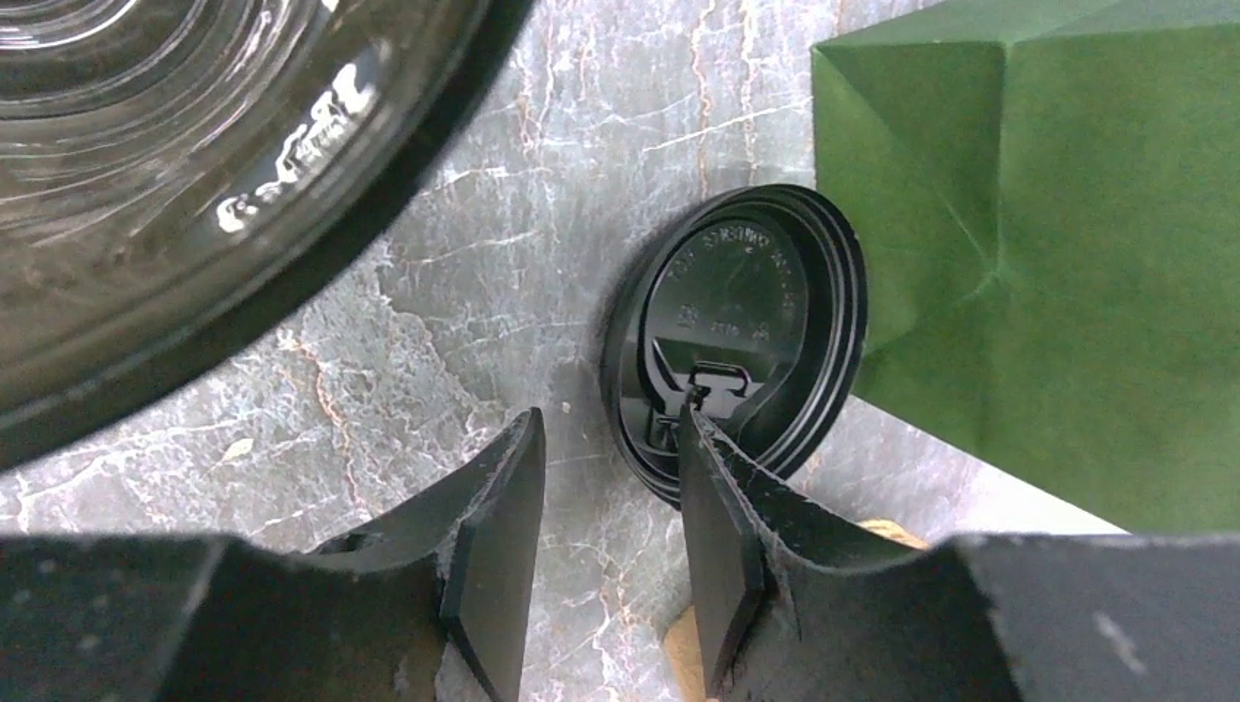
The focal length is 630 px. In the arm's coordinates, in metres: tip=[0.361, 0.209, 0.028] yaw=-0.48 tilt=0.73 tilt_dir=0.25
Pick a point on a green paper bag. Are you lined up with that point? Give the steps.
Green paper bag: pixel (1027, 120)
Spot straight below the gripper: (568, 391)
Offset right in the picture ~ 0.077 m
Offset up in the picture ~ 0.067 m
Picture right, in the arm's axes = (cos(yaw), sin(yaw)) = (cos(-0.48), sin(-0.48)) = (0.887, -0.462)
Picture up, in the arm's axes = (-sin(yaw), cos(yaw)) = (0.462, 0.887)
Move = offset right * picture right + offset up * picture up = 0.077 * (0.887, -0.462) + 0.067 * (0.462, 0.887) = (0.099, 0.024) m
Target = tip + move = (0.361, 0.209) + (0.099, 0.024) = (0.460, 0.233) m
Distance to move = sqrt(0.099**2 + 0.024**2) = 0.102 m
Lined up (within 0.02 m)? 0.102 >= 0.02, so no
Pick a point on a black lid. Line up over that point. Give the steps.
Black lid: pixel (737, 315)
Spot straight below the gripper: (568, 391)
Offset right in the picture ~ 0.053 m
Offset up in the picture ~ 0.012 m
Picture right, in the arm's axes = (cos(yaw), sin(yaw)) = (cos(-0.48), sin(-0.48)) = (0.887, -0.462)
Picture up, in the arm's axes = (-sin(yaw), cos(yaw)) = (0.462, 0.887)
Move = offset right * picture right + offset up * picture up = 0.053 * (0.887, -0.462) + 0.012 * (0.462, 0.887) = (0.053, -0.014) m
Target = tip + move = (0.361, 0.209) + (0.053, -0.014) = (0.414, 0.195) m
Distance to move = sqrt(0.053**2 + (-0.014)**2) = 0.055 m
Lined up before moving (within 0.02 m)? 0.055 >= 0.02, so no
